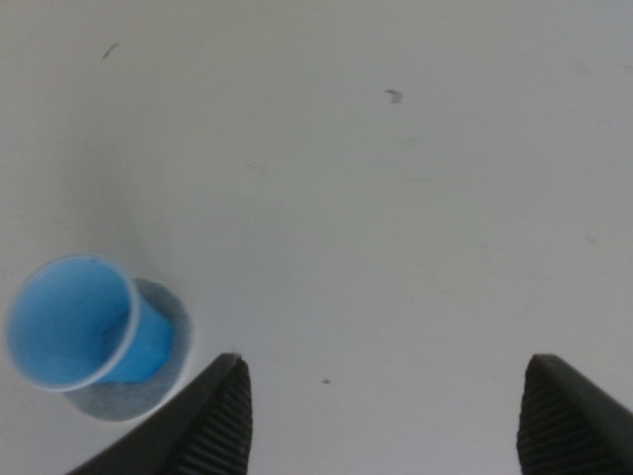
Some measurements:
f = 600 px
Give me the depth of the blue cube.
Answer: I don't see a blue cube.
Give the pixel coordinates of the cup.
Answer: (73, 325)
